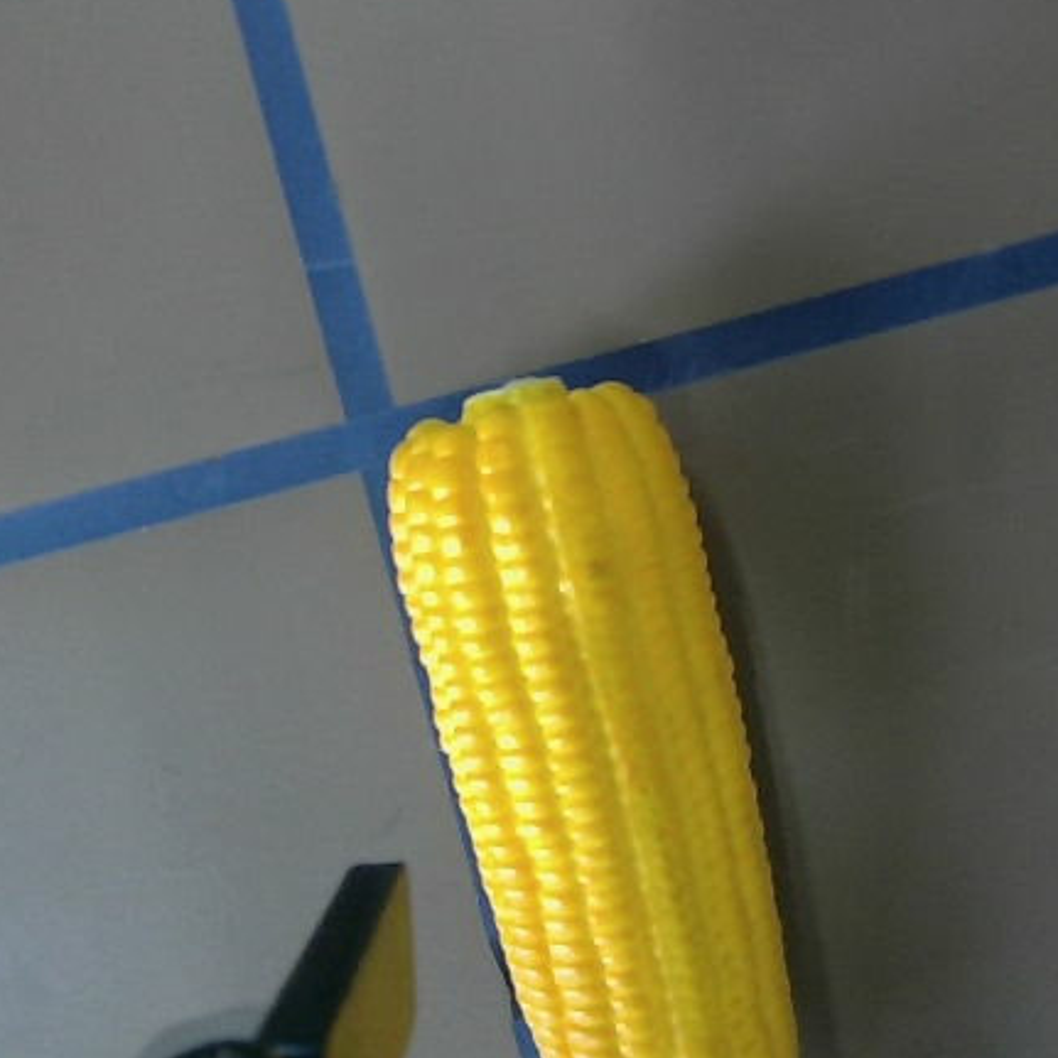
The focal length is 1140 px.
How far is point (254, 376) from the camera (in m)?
0.218
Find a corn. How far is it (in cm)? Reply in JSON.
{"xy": [551, 565], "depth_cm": 17.8}
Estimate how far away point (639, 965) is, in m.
0.183
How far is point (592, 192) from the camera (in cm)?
21.5
